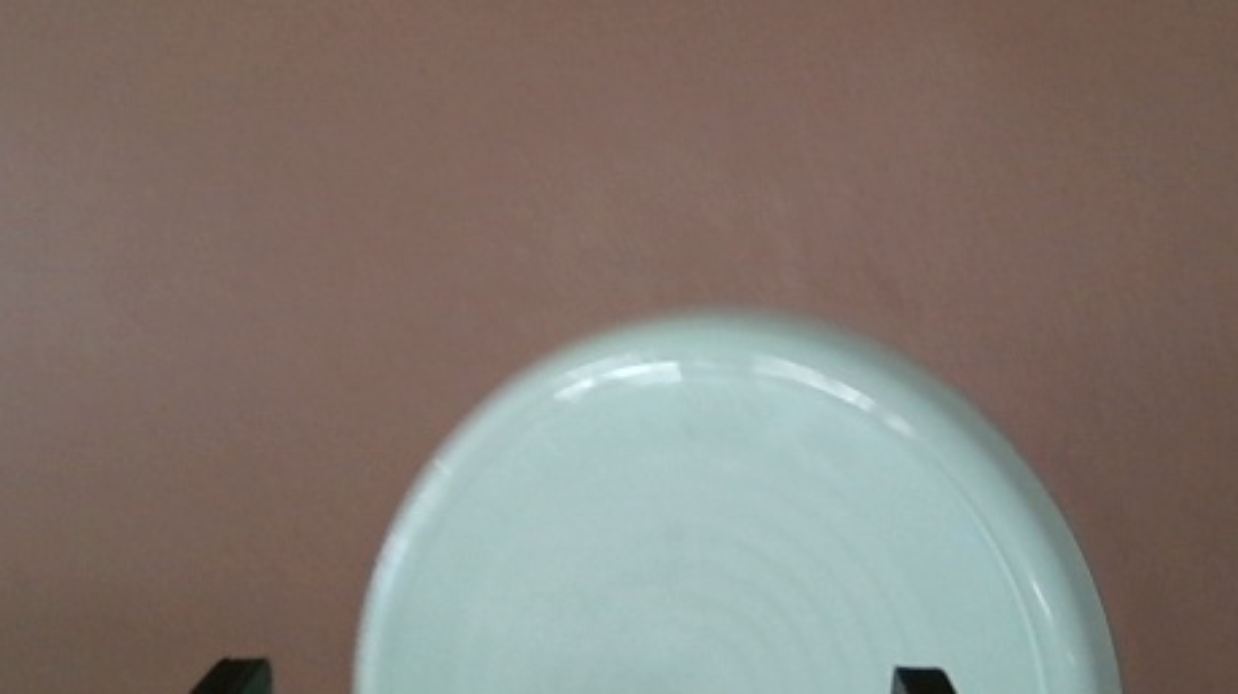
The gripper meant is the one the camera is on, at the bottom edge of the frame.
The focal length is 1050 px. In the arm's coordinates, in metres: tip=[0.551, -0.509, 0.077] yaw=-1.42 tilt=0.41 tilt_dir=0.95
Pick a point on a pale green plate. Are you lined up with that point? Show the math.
Pale green plate: at (738, 630)
Going straight down, the gripper lands at: (704, 625)
Offset right in the picture ≈ 0.008 m
Offset up in the picture ≈ -0.001 m
Picture right, in the arm's axes = (cos(yaw), sin(yaw)) = (cos(-1.42), sin(-1.42)) = (0.150, -0.989)
Picture up, in the arm's axes = (-sin(yaw), cos(yaw)) = (0.989, 0.150)
Move = offset right * picture right + offset up * picture up = 0.008 * (0.150, -0.989) + (-0.001) * (0.989, 0.150) = (0.000, -0.008) m
New position = tip + move = (0.551, -0.509) + (0.000, -0.008) = (0.551, -0.517) m
Distance to move = sqrt(0.000^2 + (-0.008)^2) = 0.008 m
Lined up (within 0.02 m)? 0.008 < 0.02, so yes
